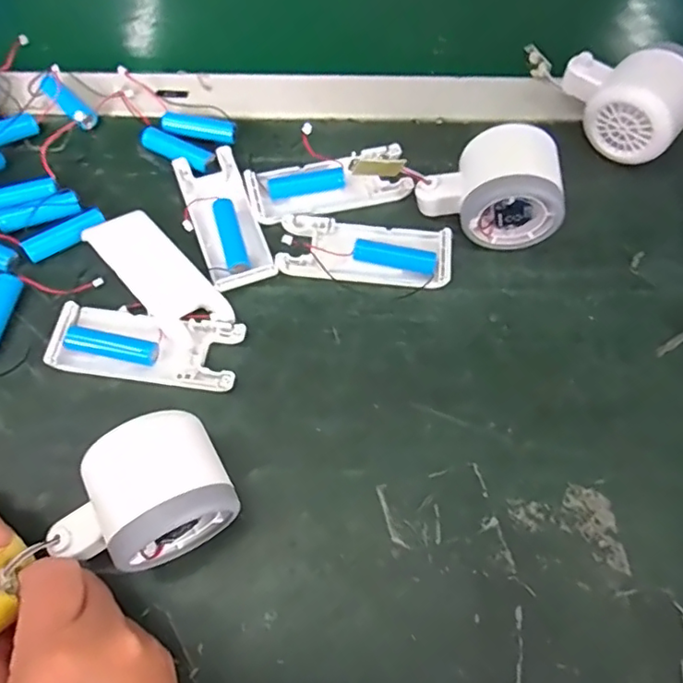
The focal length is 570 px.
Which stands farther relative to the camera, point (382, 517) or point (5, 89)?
point (5, 89)

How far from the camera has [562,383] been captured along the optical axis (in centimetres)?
33.0

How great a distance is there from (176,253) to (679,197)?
333 millimetres

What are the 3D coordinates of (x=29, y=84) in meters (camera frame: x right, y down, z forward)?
(-0.223, -0.183, 0.409)

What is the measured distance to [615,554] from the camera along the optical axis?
28.9cm

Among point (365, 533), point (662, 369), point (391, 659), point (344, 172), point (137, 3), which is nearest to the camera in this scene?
point (391, 659)

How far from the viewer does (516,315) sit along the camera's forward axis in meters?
0.348

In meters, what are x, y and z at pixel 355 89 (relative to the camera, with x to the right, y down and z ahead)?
(0.010, -0.182, 0.415)

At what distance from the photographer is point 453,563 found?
11.28 inches

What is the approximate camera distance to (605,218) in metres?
0.377

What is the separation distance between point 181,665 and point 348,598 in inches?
3.24

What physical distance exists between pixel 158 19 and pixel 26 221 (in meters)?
0.408

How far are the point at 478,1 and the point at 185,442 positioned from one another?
2.207 ft

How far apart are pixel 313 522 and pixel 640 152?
1.027 ft

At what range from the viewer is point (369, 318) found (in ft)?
1.130

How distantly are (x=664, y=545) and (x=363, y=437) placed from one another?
0.162m

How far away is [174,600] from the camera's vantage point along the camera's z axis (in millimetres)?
278

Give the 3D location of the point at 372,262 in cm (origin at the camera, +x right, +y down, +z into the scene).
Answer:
(1.9, -4.8, 35.3)

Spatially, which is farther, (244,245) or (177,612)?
(244,245)

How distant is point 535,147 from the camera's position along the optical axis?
338mm

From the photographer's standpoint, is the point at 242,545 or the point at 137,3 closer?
the point at 242,545

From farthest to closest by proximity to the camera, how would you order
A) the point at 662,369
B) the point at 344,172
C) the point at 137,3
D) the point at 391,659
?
the point at 137,3 > the point at 344,172 > the point at 662,369 > the point at 391,659

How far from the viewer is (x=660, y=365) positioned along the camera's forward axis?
33.5 centimetres
